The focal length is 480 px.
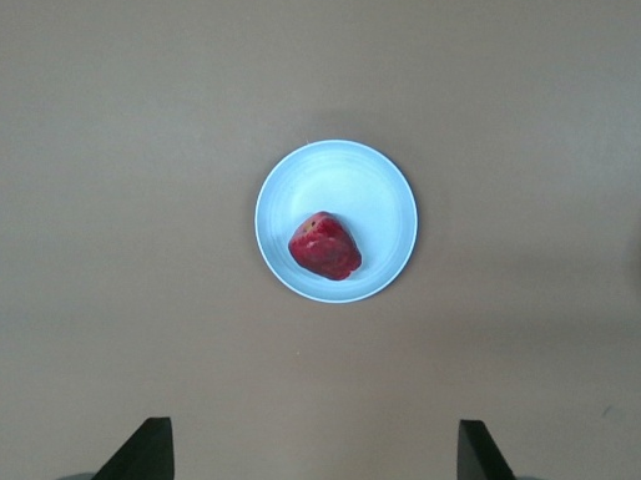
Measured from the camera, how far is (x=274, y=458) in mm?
662

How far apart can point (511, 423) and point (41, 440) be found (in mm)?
665

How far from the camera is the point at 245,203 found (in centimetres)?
62.7

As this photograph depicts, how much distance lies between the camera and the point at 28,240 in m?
0.667

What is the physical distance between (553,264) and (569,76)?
226 mm

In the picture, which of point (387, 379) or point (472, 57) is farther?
point (387, 379)

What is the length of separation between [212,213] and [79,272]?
0.204m

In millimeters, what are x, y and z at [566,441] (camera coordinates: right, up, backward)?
(329, -270, -612)

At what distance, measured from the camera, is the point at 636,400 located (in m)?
0.595

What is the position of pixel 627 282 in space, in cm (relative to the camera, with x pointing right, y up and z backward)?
(38.6, -5.3, -58.1)

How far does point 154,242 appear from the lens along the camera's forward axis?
25.47 inches

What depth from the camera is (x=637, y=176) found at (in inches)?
22.31

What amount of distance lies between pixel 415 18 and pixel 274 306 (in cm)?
39.5

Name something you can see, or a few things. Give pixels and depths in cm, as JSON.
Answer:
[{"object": "blue plate", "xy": [374, 185], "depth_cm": 59.8}]

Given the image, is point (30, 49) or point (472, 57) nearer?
point (472, 57)

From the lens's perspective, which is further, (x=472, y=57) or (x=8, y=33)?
(x=8, y=33)

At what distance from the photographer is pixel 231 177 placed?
0.626 metres

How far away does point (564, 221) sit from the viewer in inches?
22.94
